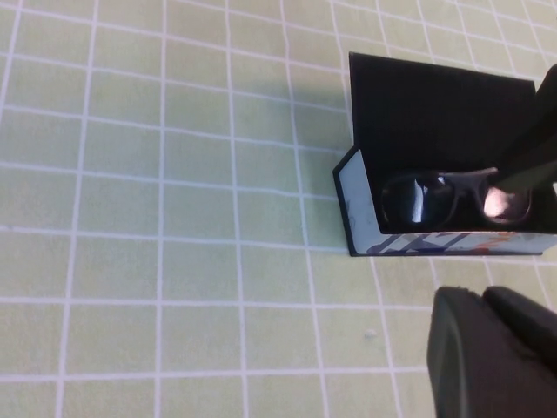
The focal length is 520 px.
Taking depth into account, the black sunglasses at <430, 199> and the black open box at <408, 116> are 6 cm apart.
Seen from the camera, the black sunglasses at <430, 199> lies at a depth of 34 cm.
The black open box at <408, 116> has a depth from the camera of 36 cm.
